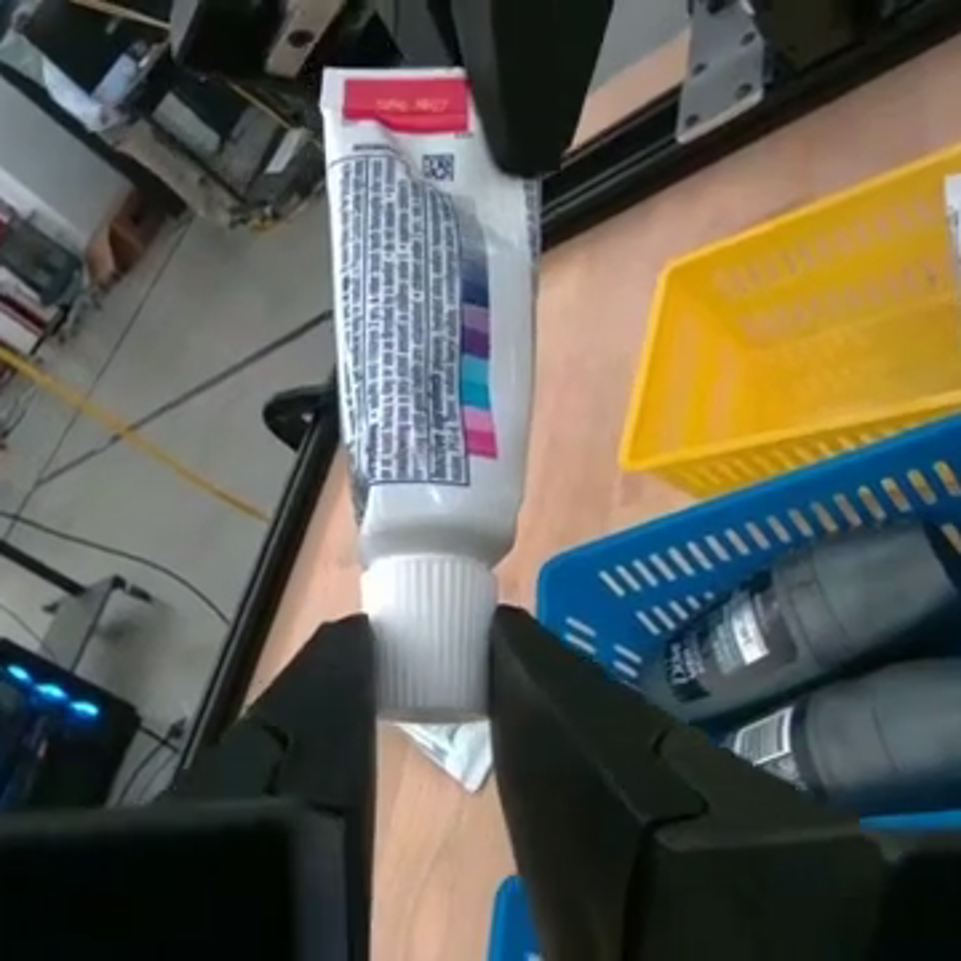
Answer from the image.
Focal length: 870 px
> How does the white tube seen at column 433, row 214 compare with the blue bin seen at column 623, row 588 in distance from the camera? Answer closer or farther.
Closer
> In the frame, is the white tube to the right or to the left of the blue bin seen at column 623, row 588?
Left
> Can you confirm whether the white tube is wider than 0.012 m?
Yes
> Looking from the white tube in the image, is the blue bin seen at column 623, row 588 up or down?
Down
